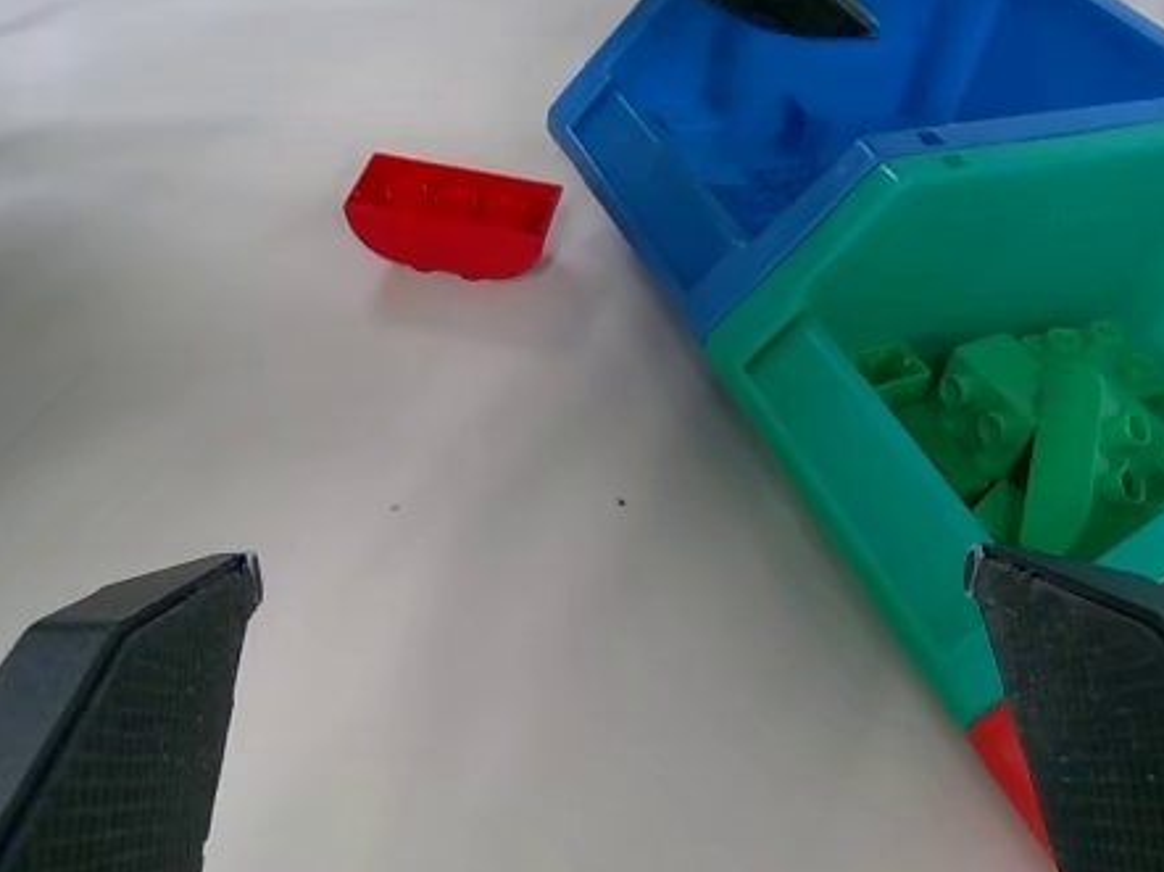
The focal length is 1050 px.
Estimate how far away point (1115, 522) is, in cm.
23.4
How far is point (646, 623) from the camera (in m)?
0.255
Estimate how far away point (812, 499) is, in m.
0.248
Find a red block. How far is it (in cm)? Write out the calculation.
Location: (475, 225)
Edge pixels: (349, 202), (546, 238)
Apparent size = √((546 − 349)² + (238 − 202)²) = 200 px
True size ≈ 6.1 cm
Depth = focal length × true size / apparent size = 1050 × 6.1 / 200 = 32.0 cm
